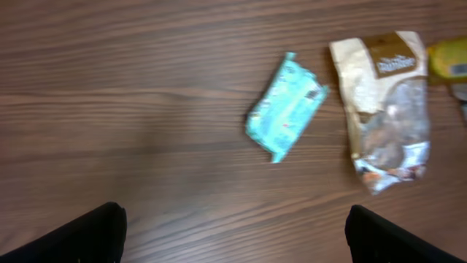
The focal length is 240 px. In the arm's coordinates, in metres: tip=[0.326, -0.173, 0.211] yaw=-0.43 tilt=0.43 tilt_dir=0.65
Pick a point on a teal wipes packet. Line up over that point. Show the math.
Teal wipes packet: pixel (281, 115)
Where the gripper would land: (197, 145)
Error right in the picture ≈ 0.104 m
Error up in the picture ≈ 0.040 m
Picture right, in the arm's axes = (cos(yaw), sin(yaw)) = (cos(-0.43), sin(-0.43)) = (0.909, -0.417)
Picture up, in the arm's axes = (-sin(yaw), cos(yaw)) = (0.417, 0.909)
Move = error right × picture right + error up × picture up = 0.104 × (0.909, -0.417) + 0.040 × (0.417, 0.909) = (0.111, -0.007) m
Goal = tip + move = (0.326, -0.173) + (0.111, -0.007) = (0.437, -0.180) m
Length of the move = √(0.111² + (-0.007)²) = 0.111 m
Lined up before the move (within 0.02 m)? 0.111 ≥ 0.02, so no
